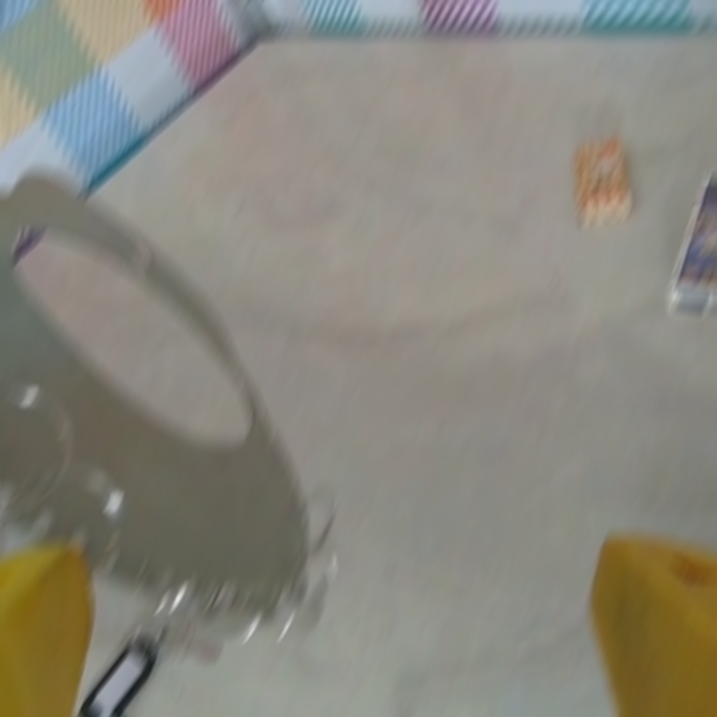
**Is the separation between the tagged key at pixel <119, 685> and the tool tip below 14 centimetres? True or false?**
false

